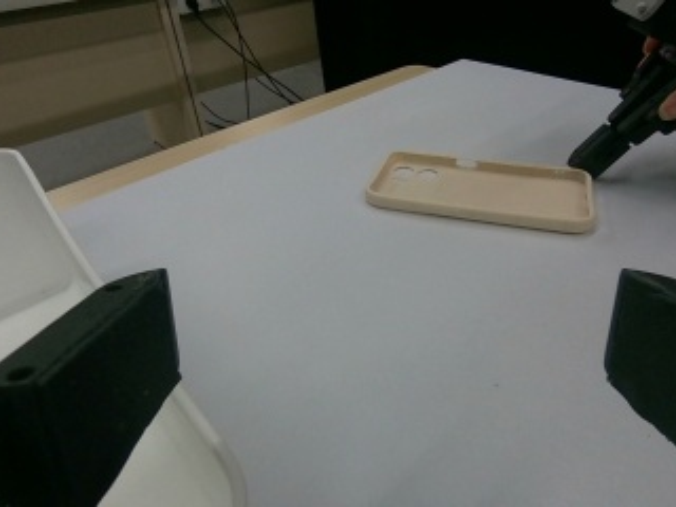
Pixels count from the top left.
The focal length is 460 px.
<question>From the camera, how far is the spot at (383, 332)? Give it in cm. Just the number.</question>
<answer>25.8</answer>
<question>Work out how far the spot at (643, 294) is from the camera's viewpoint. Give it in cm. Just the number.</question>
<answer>8.0</answer>
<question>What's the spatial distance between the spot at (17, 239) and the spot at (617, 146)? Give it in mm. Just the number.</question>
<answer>424</answer>
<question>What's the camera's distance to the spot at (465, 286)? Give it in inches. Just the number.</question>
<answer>11.2</answer>
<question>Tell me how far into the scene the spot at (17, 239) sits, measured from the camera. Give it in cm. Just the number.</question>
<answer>28.5</answer>
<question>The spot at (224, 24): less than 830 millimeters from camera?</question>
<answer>No</answer>
